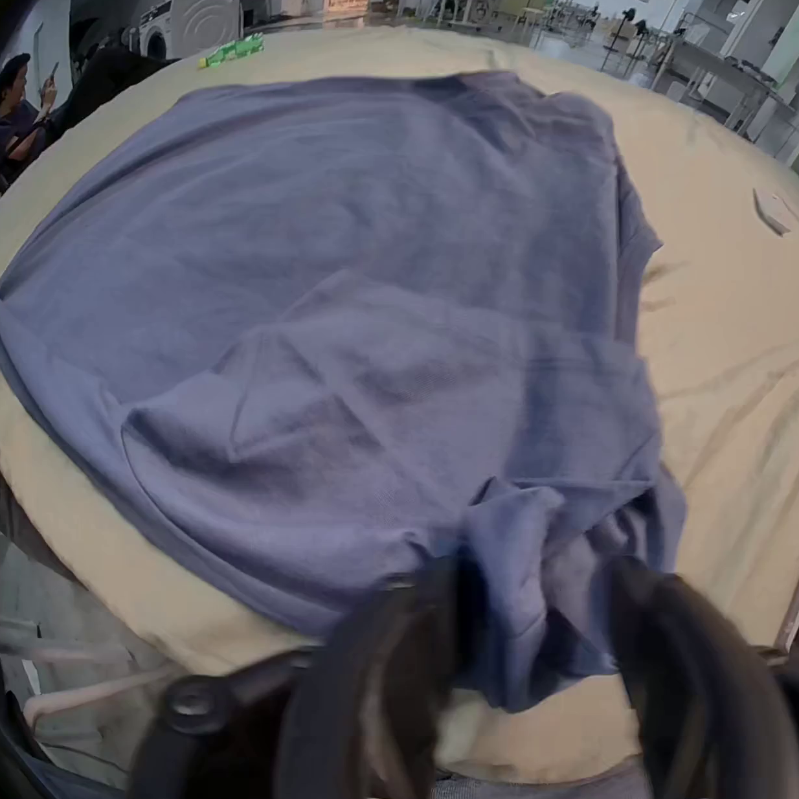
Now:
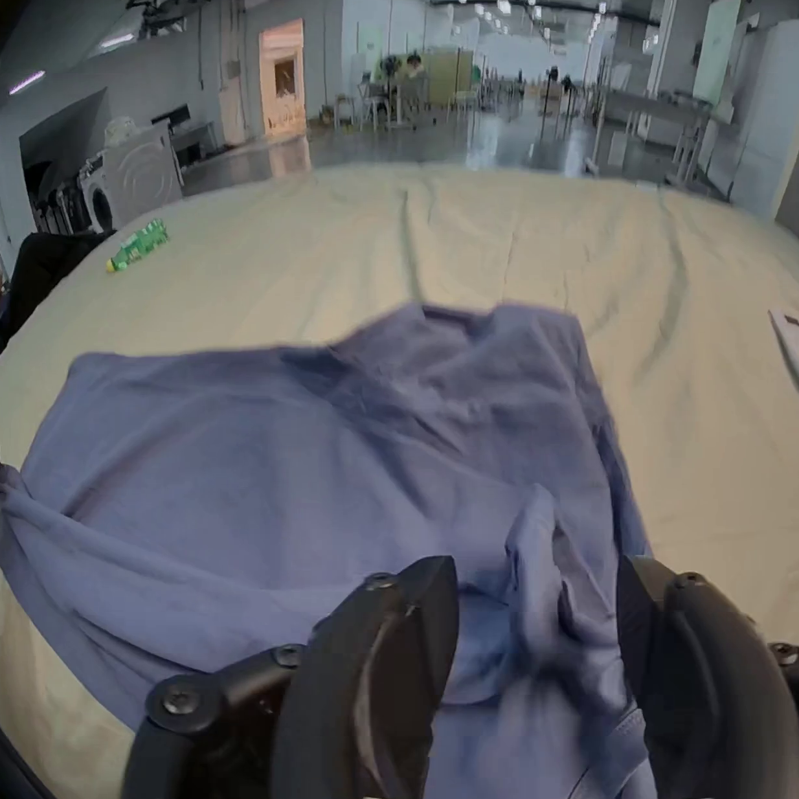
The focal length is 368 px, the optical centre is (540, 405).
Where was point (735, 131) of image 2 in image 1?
[790, 114]
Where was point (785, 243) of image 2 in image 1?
[789, 176]
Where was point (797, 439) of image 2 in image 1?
[750, 232]
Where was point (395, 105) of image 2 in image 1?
[464, 5]
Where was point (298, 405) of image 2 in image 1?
[423, 103]
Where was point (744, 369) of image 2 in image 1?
[720, 191]
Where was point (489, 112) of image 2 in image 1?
[556, 34]
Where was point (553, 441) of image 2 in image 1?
[587, 142]
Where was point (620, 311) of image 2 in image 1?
[639, 138]
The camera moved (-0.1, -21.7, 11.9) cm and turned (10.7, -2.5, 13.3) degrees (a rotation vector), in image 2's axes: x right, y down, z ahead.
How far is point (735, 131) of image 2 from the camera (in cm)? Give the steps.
In image 1: (790, 114)
Lens distortion: too large to triangulate
Estimated depth ≈ 242.7 cm
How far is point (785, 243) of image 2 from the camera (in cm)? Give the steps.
In image 1: (789, 176)
Lens distortion: too large to triangulate
Estimated depth ≈ 60.6 cm
